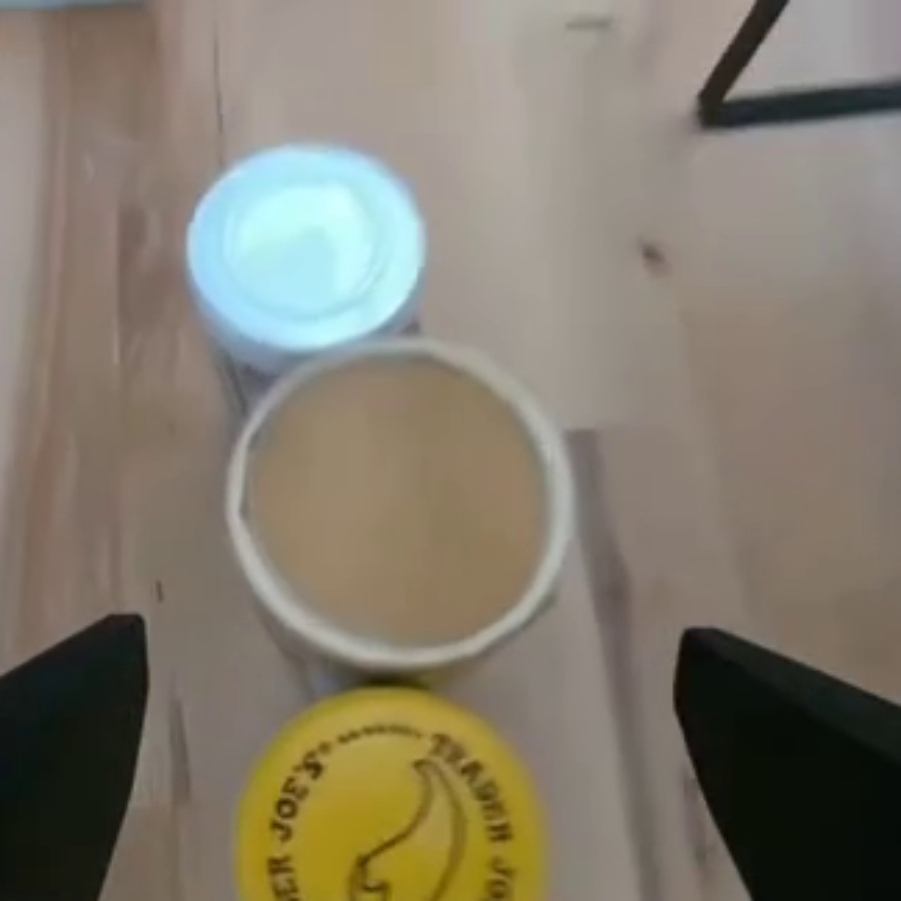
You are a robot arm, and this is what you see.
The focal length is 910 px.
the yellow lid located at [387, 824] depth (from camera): 13.6 centimetres.
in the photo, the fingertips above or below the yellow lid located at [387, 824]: Above.
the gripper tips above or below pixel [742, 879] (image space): Above.
